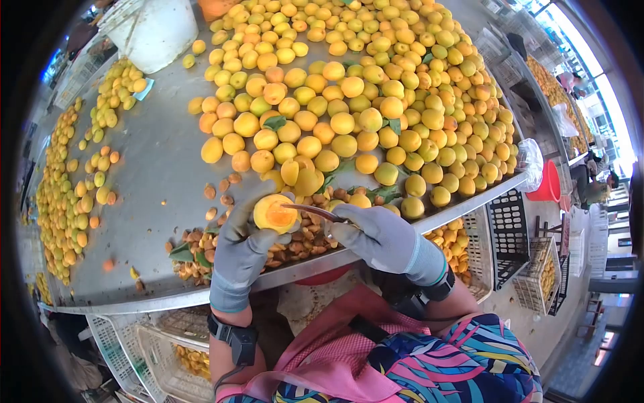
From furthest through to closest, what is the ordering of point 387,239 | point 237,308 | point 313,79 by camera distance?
point 313,79, point 237,308, point 387,239

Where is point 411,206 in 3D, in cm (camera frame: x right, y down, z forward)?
(15.5, -0.5, 37.7)

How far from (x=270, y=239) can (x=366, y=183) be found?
0.817ft

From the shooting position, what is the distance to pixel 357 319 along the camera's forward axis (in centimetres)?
36.9

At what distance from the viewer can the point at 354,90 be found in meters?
0.364

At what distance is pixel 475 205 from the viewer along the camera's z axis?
15.30 inches

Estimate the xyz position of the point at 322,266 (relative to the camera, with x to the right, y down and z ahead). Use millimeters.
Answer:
(-15, 94, 329)

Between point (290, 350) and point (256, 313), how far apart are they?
0.135m

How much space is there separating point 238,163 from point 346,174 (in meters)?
0.204

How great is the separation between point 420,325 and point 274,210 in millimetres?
374

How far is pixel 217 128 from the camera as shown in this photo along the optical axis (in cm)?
34.4

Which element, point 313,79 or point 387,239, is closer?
point 387,239

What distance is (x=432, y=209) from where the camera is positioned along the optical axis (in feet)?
1.406

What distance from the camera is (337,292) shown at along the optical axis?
75.9cm

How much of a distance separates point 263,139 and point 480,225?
2.513ft

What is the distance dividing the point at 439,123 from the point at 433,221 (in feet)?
0.691

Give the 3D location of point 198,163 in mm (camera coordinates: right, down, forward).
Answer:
(-283, -97, 369)

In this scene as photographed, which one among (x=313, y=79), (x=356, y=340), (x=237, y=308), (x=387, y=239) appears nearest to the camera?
(x=387, y=239)

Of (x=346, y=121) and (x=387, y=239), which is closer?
(x=387, y=239)

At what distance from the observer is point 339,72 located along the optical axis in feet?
1.207

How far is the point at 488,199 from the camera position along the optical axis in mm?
399

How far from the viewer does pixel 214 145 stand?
331mm
